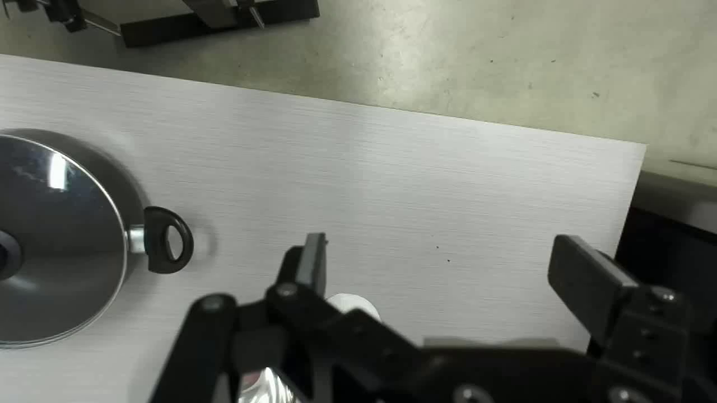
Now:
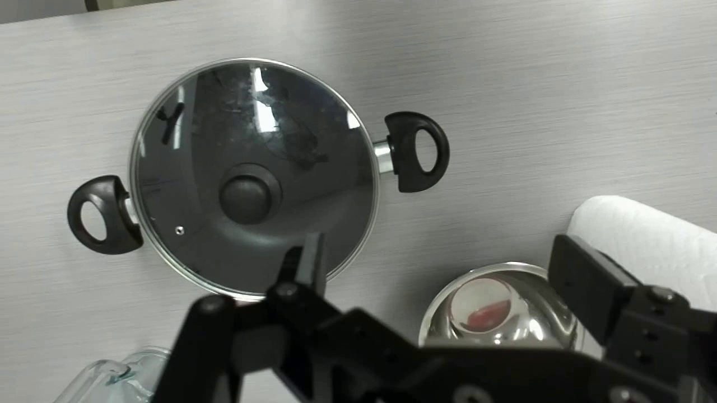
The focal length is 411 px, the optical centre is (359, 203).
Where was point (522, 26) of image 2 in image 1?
[299, 150]
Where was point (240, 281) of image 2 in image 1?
out of view
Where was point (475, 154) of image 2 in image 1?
[248, 241]
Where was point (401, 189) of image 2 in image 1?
[150, 269]
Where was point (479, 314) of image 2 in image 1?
hidden
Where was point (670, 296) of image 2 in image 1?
on the gripper
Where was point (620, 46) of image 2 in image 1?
[372, 183]
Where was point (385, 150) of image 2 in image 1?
[139, 235]
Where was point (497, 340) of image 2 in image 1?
[243, 401]
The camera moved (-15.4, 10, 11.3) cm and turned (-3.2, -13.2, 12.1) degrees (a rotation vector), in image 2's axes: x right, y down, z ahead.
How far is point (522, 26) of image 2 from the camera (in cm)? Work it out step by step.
Same point in image 1: (299, 150)
Lens distortion: small
Without the rotation = (299, 150) rotated by (3.2, 13.2, -12.1) degrees = (381, 131)
Parallax in x = 381 − 522 = -141 px
Pixels from centre = 381 − 359 = 22 px
Depth = (focal length × move right − pixels from centre × move ahead) ÷ parallax = (411 × (-15.4) − 22 × 11.3) ÷ (-141) = (-6329.4 − 248.6) ÷ (-141) = -6578 ÷ (-141) = 46.7 cm
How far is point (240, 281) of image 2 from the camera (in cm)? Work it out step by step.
Same point in image 1: out of view, so can't triangulate
Depth ≈ 43.7 cm
